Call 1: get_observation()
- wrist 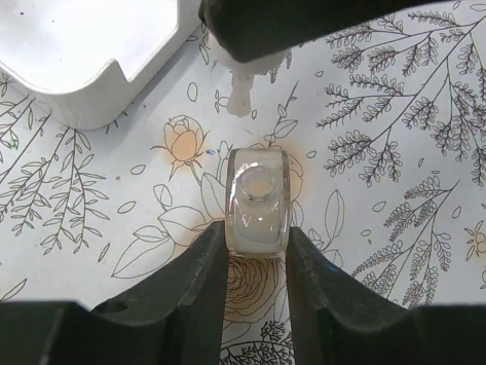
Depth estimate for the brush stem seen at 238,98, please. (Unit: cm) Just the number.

17.1

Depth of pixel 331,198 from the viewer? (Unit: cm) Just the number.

16.9

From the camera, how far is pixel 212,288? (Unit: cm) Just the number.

10.1

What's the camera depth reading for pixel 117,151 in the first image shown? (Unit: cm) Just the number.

16.2

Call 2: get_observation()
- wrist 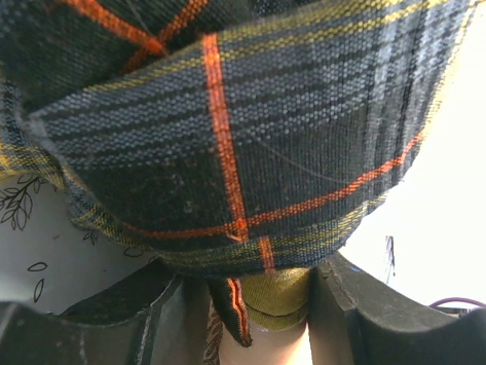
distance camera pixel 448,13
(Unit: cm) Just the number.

8.2

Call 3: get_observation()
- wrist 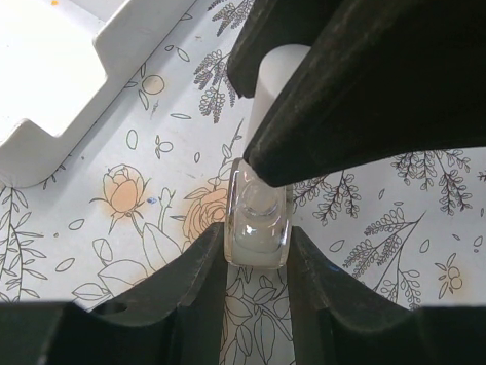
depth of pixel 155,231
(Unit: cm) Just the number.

15.7

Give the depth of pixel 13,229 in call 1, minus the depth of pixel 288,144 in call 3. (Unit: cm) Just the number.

8.4

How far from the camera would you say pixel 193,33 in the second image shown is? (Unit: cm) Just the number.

7.9

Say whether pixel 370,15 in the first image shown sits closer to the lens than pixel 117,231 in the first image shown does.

Yes.

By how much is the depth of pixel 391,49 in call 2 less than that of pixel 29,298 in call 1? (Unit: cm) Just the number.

6.9

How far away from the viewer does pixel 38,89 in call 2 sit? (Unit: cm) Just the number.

7.5

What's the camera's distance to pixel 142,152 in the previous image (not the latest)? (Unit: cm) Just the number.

7.9

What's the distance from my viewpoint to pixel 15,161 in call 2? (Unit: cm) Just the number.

9.5

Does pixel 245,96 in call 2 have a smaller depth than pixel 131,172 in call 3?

Yes.

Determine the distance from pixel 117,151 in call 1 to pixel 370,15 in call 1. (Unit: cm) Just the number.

12.5

